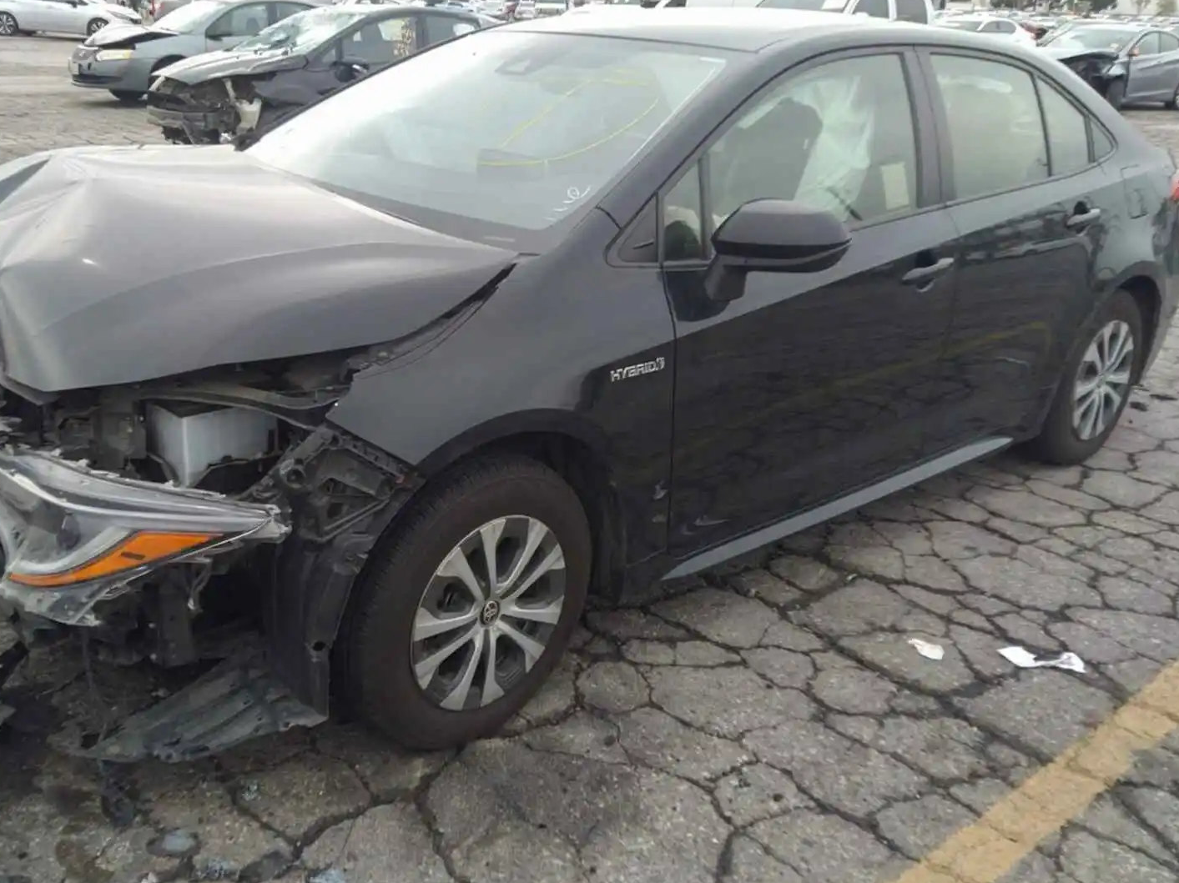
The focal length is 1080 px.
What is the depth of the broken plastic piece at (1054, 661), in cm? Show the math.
Opposite edges: (999, 654), (1085, 664)
Actual size ≈ 25.3 cm
Size in the image = sqrt((1085 - 999)^2 + (664 - 654)^2) = 87 px
Depth = focal length * actual size / size in the image = 1080 * 25.3 / 87 = 314.1 cm
